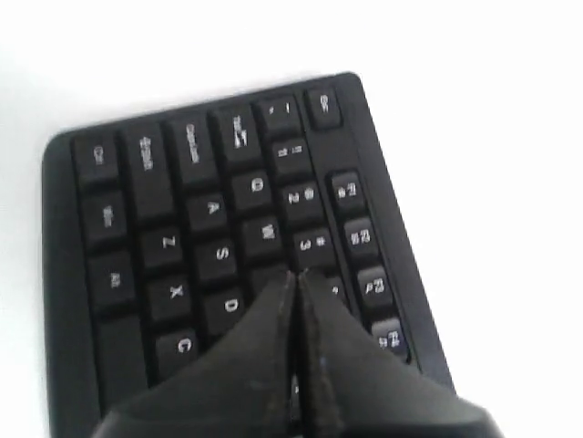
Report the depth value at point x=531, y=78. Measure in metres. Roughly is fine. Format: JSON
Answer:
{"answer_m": 0.23}
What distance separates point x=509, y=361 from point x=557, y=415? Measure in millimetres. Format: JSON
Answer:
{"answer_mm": 28}
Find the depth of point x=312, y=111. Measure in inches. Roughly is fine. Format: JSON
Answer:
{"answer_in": 7}
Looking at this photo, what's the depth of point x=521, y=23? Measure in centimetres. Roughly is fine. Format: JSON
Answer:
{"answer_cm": 24}
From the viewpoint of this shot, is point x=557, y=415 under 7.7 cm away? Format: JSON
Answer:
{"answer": false}
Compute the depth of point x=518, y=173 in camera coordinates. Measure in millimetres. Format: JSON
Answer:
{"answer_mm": 214}
